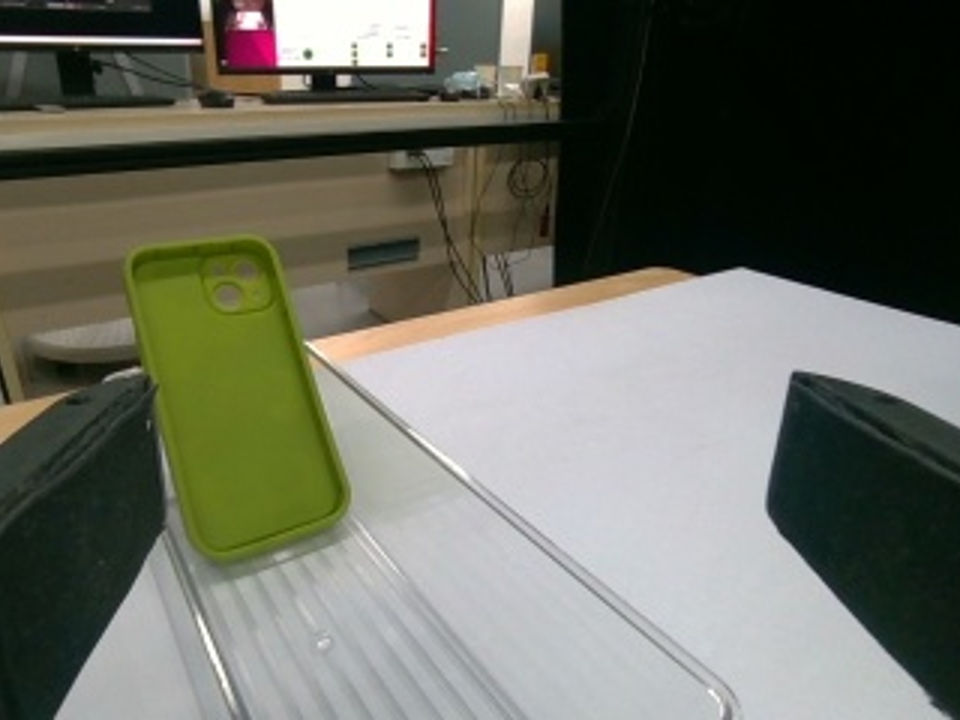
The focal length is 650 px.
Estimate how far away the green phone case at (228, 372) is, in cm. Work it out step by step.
True size ≈ 15.2 cm
Edge pixels: (192, 244), (278, 544)
Size in pixels = √((278 − 192)² + (544 − 244)²) = 312 px
Distance = focal length × true size / size in pixels = 650 × 15.2 / 312 = 31.7 cm
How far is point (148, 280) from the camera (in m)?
0.315
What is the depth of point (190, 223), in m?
1.433
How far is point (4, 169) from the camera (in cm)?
95.7
